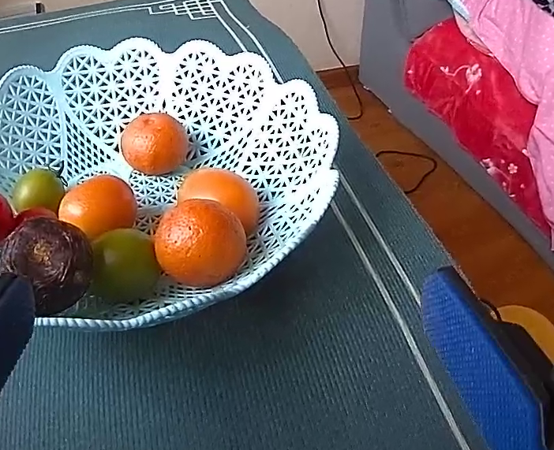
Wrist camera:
In terms of distance to the camera, which is greater: point x=192, y=130 or point x=503, y=79? Use a full sentence.
=> Between point x=192, y=130 and point x=503, y=79, the object deeper in the scene is point x=503, y=79.
How far does the camera sit from point x=387, y=308? No need to be exact. Use a full sentence.
=> The distance between the lens and point x=387, y=308 is 0.23 metres.
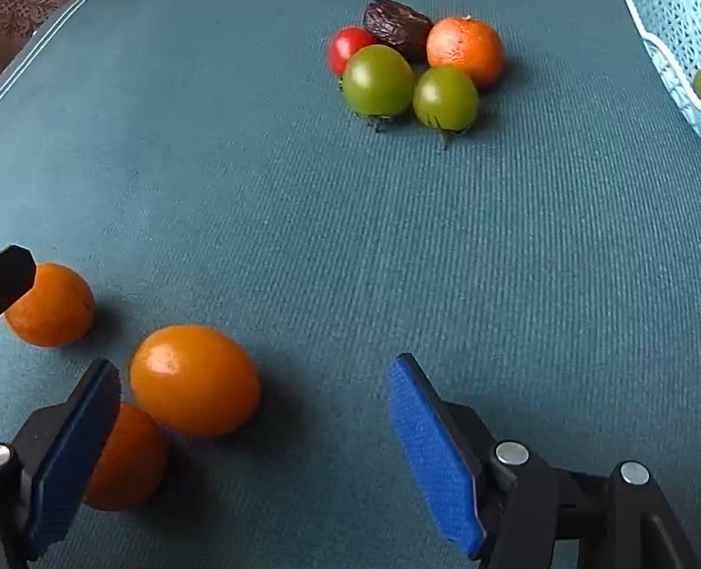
In terms of distance to the camera, which is greater: point x=614, y=415 or point x=241, y=4? Use a full sentence.
=> Between point x=614, y=415 and point x=241, y=4, the object deeper in the scene is point x=241, y=4.
How far does the camera sit from point x=462, y=469? No need to be exact. Use a full sentence.
=> The distance between the lens and point x=462, y=469 is 0.08 metres.
